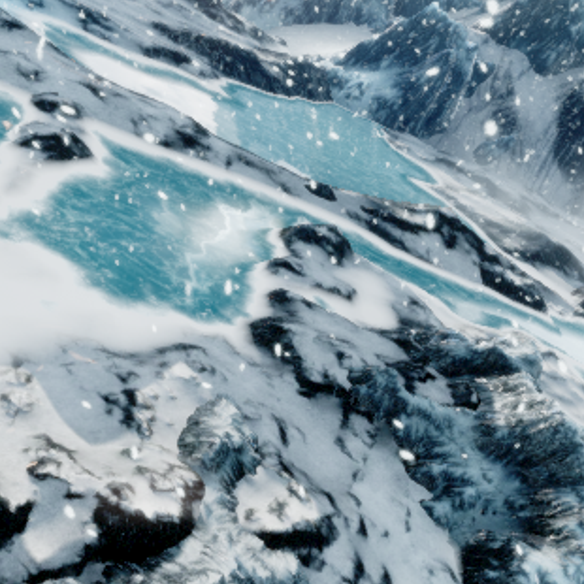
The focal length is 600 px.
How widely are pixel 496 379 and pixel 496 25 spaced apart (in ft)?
124

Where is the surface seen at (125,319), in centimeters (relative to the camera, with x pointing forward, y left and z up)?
(644, 186, -31)

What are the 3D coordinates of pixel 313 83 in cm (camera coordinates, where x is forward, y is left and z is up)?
(2950, -74, 960)

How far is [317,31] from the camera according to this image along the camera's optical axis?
43.0 metres

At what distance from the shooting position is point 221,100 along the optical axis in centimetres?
1931

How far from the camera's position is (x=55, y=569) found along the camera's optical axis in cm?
328

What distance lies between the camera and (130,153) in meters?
11.2

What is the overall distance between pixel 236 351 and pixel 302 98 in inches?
898

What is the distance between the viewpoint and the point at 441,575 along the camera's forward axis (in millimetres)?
5373

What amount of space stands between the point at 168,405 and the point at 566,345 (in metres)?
12.5

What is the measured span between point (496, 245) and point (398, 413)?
47.6ft

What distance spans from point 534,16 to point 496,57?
11.6 ft

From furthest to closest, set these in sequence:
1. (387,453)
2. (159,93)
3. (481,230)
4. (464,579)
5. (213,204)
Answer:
(481,230) > (159,93) > (213,204) > (387,453) > (464,579)

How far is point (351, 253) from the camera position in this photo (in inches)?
461

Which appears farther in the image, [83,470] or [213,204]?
[213,204]

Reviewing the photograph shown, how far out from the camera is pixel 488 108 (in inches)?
1458

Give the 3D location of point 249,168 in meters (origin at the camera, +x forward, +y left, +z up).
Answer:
(13.32, 1.01, 2.64)

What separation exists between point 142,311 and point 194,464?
8.90 ft

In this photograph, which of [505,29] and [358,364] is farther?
[505,29]

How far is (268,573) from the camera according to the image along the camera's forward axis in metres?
4.00

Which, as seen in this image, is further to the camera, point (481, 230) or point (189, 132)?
point (481, 230)

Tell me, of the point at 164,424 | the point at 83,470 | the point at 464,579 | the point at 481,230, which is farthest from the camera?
the point at 481,230

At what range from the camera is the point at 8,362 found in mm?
4789
